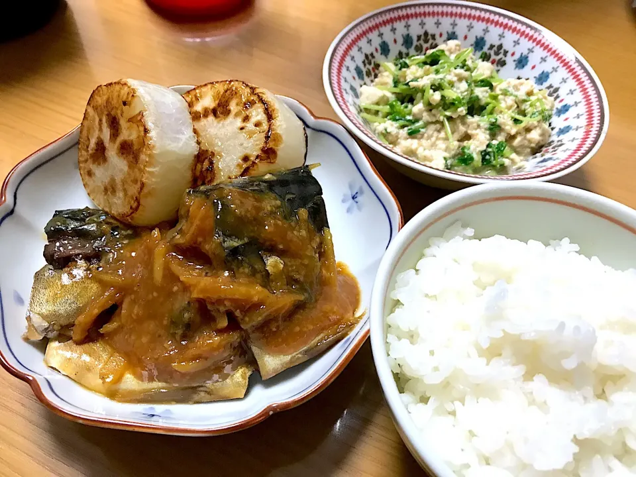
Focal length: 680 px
farther from viewpoint the grilled daikon slice at (137, 151) vs the tofu and pea sprout salad: tofu and pea sprout salad
width across the grilled daikon slice at (137, 151) (m): 0.061
est. length of the tofu and pea sprout salad (m): 0.097
